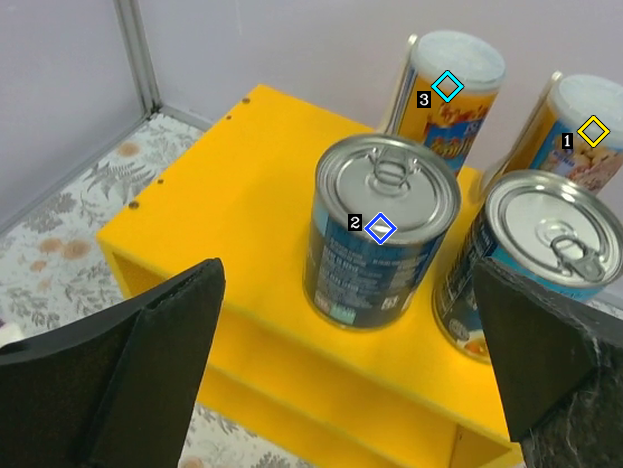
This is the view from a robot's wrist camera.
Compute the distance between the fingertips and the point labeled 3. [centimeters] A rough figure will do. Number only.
18

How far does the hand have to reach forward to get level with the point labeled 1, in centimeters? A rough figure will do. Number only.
13

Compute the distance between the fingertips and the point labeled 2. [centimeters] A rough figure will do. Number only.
9

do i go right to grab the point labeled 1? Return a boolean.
true

